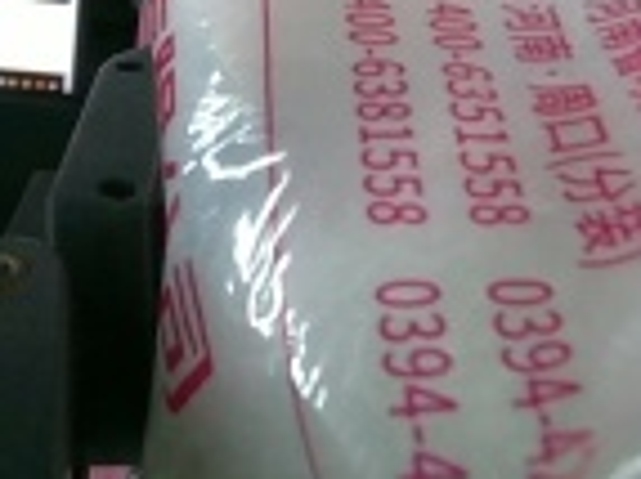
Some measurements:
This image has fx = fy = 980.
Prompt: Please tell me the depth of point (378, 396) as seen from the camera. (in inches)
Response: 2.9 inches.

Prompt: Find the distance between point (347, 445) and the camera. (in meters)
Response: 0.073 meters.

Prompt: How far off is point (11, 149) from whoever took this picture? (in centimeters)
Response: 213.8 centimeters.

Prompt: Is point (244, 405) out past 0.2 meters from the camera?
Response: No.

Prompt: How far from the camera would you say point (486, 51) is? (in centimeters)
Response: 9.9 centimeters.

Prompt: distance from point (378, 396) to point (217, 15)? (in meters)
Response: 0.050 meters.

